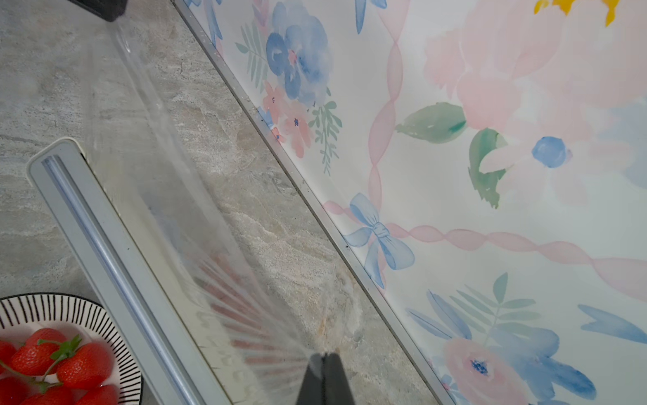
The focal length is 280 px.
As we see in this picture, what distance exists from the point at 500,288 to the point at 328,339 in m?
0.257

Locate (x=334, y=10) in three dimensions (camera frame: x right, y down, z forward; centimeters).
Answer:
(1.5, -24.0, 38.1)

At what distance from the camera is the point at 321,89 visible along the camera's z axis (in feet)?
1.471

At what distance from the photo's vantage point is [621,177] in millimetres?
242

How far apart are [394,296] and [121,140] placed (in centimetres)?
50.8

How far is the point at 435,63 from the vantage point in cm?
31.7

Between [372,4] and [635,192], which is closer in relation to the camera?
[635,192]

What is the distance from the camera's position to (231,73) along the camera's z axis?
58.7cm

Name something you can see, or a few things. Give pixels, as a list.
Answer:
- long cream box (123, 263)

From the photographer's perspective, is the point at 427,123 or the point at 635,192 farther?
the point at 427,123

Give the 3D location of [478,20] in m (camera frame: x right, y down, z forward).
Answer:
(0.154, -0.168, 0.275)

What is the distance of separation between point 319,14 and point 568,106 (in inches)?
12.62

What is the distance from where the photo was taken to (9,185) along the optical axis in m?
0.350

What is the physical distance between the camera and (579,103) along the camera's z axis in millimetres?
244

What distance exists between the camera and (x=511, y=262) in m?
0.337

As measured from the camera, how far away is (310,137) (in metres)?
0.506

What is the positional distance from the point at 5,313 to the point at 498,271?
0.549 meters
